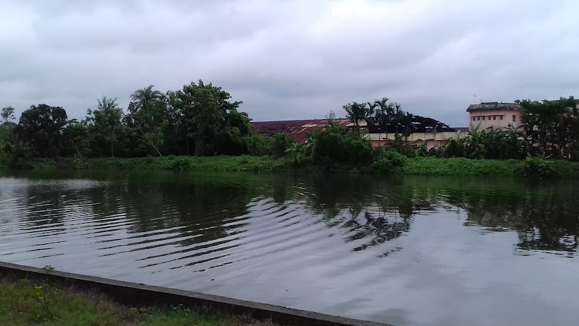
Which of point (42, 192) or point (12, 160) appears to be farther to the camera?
point (12, 160)

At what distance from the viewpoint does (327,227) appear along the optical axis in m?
12.3

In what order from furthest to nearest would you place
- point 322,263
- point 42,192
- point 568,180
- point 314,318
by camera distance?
point 568,180
point 42,192
point 322,263
point 314,318

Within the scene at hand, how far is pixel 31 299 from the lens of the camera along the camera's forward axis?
5.00 metres

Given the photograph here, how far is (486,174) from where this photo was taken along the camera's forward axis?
35890mm

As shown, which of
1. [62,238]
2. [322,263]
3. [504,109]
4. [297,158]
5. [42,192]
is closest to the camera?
[322,263]

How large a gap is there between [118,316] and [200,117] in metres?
41.9

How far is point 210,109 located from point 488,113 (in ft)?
89.1

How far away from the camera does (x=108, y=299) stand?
519 centimetres

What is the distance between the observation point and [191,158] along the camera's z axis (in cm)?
4548

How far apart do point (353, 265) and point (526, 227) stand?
658cm

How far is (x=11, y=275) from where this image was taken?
594 centimetres

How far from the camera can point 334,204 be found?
1763 centimetres

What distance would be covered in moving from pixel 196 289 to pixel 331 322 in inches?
119

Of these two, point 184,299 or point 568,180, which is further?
point 568,180

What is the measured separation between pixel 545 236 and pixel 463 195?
1019 centimetres

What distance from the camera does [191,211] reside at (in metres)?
15.1

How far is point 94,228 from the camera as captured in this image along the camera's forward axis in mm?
11734

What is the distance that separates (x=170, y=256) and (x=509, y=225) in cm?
892

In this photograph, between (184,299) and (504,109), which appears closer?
(184,299)

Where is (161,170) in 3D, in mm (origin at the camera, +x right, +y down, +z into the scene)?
(-10961, 659, 43747)

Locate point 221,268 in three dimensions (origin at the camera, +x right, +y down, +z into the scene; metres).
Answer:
(-1.07, 1.66, 8.07)

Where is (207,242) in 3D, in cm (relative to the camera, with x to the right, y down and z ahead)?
(-163, 159, 1017)
